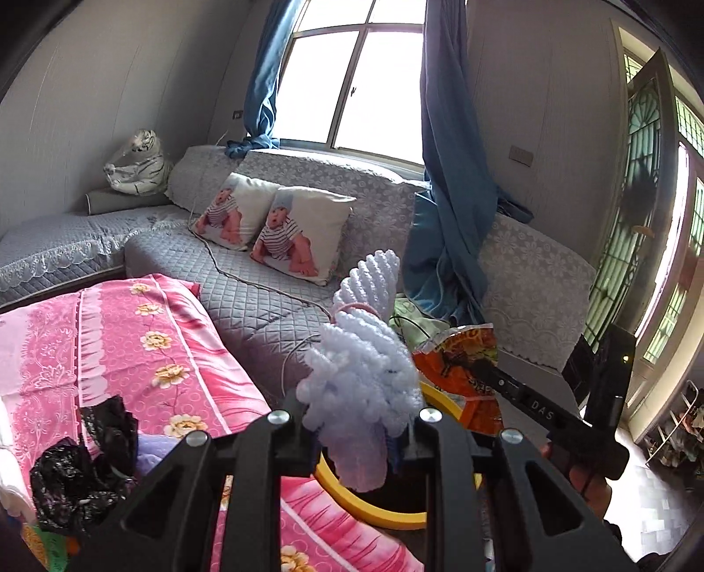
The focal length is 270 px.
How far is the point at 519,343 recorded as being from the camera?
88.1 cm

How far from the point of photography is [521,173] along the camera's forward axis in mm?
1031

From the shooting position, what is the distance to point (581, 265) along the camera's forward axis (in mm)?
794

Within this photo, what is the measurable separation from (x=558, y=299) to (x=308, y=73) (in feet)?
7.058

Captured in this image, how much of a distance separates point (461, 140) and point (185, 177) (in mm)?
1796

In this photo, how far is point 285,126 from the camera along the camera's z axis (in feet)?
5.583

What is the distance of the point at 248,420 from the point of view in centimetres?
27.9

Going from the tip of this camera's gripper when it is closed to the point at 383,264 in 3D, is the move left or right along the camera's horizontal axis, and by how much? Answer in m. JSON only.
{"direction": "right", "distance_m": 0.022}

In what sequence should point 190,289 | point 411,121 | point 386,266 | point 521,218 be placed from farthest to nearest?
point 411,121 > point 521,218 > point 190,289 > point 386,266

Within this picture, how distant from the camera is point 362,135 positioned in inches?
60.11

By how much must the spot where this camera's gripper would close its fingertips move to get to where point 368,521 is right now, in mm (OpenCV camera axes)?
(18, 206, 90)

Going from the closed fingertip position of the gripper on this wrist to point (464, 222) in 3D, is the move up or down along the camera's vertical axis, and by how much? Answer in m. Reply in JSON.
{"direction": "up", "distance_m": 0.299}

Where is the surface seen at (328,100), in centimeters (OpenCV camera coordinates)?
(-16.9, -138.3, 151.3)

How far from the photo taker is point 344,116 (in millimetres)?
1513

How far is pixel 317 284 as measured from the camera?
3.329ft

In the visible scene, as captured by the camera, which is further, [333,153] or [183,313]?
[333,153]

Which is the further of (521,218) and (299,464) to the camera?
(521,218)

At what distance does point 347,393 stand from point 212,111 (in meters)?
2.791

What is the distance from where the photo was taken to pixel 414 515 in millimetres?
230

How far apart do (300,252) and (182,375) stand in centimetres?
77.6

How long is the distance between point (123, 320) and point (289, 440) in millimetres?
428

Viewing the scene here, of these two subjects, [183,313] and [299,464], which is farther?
[183,313]

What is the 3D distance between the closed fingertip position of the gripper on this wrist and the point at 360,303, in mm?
36

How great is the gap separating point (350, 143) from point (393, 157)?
32.2cm

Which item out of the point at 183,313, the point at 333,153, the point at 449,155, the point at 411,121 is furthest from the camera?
the point at 333,153

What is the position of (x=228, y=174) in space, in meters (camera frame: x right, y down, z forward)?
(-0.759, -0.764, 1.412)

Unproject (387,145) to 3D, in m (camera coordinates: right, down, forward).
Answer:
(0.222, -0.959, 1.489)
